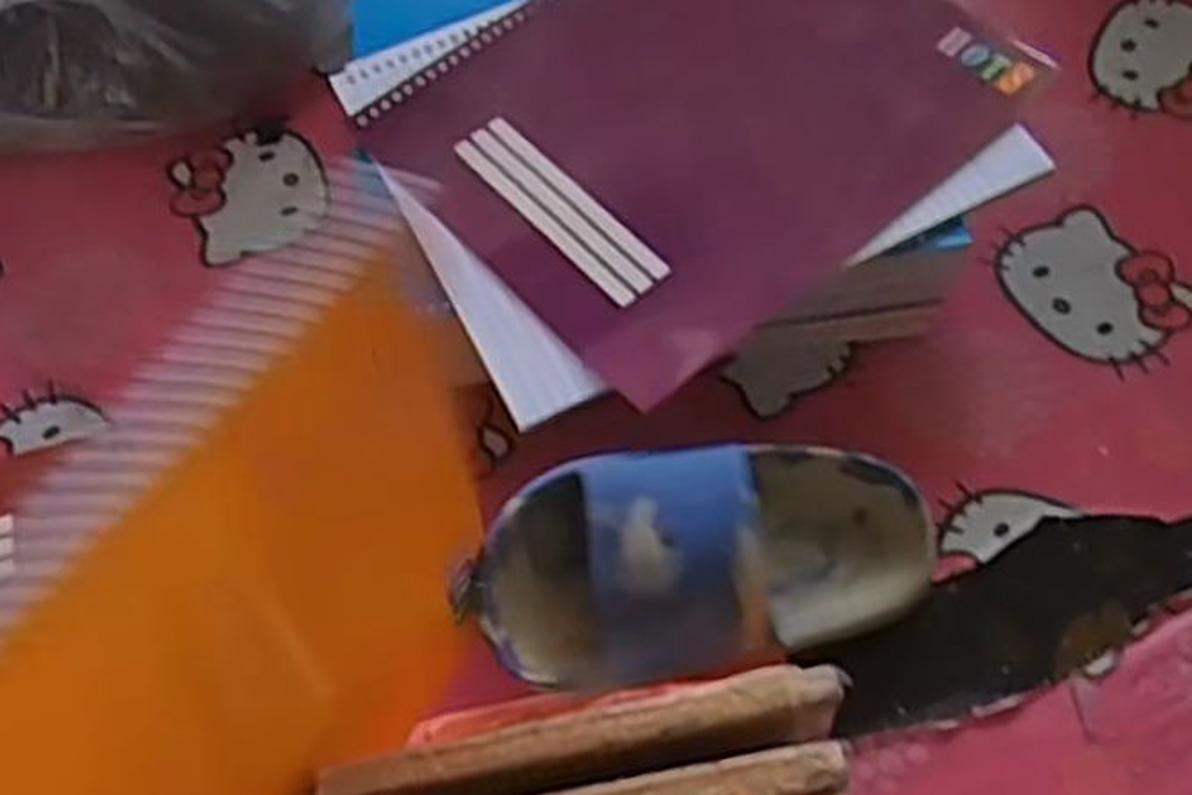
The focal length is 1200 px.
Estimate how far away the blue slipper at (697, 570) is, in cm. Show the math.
Edges: (454, 605), (930, 514)
Real size parallel to the image plane: about 17.8 cm
Size in the image = sqrt((930 - 454)^2 + (605 - 514)^2) = 485 px
Distance = focal length * real size / size in the image = 1200 * 17.8 / 485 = 44.0 cm
